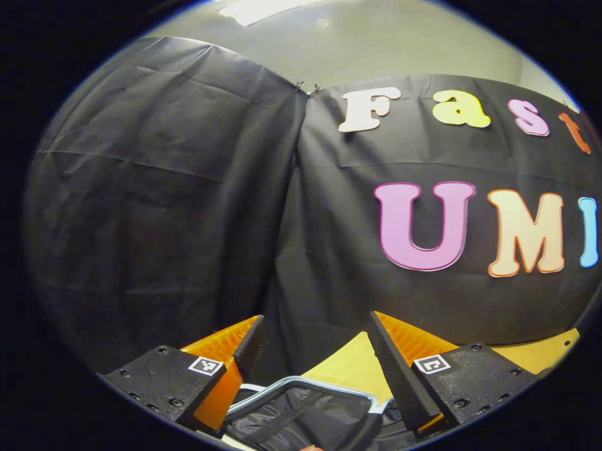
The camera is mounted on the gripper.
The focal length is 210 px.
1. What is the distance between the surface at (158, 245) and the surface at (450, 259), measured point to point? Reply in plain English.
The distance separating the surface at (158, 245) and the surface at (450, 259) is roughly 84.2 cm.
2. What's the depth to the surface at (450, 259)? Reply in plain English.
The range from the camera to the surface at (450, 259) is 46.1 cm.
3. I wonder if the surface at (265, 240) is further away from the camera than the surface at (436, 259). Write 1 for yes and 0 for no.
1
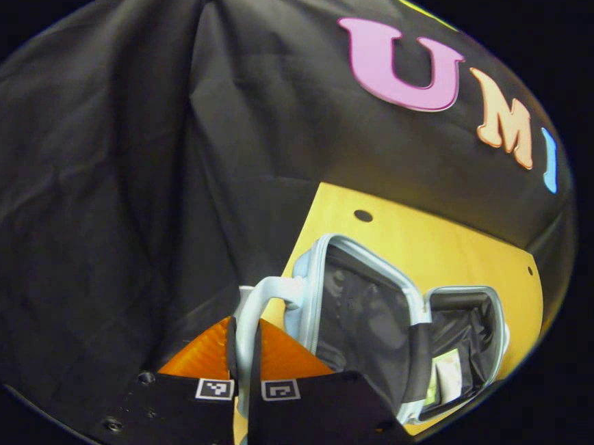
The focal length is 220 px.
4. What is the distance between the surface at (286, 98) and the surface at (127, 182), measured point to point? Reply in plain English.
The distance separating the surface at (286, 98) and the surface at (127, 182) is roughly 46.2 cm.
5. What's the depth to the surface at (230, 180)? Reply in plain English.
The range from the camera to the surface at (230, 180) is 65.0 cm.
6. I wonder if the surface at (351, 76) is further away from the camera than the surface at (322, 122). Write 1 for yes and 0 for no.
0
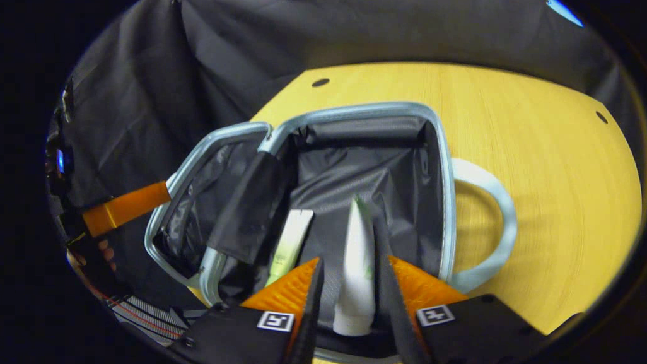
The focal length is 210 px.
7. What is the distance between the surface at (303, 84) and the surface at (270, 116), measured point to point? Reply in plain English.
The distance separating the surface at (303, 84) and the surface at (270, 116) is roughly 16.6 cm.
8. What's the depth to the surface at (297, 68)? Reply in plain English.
The range from the camera to the surface at (297, 68) is 57.9 cm.
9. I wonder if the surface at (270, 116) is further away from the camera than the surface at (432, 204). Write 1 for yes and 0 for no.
1
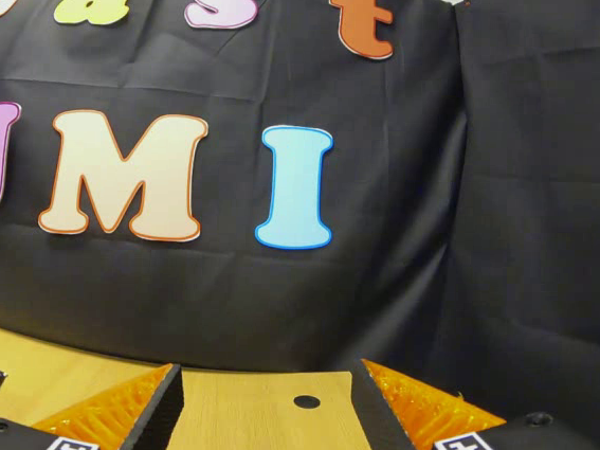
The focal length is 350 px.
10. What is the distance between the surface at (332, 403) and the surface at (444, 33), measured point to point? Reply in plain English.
The distance separating the surface at (332, 403) and the surface at (444, 33) is roughly 119.0 cm.
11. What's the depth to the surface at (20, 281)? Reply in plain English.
The range from the camera to the surface at (20, 281) is 56.2 cm.
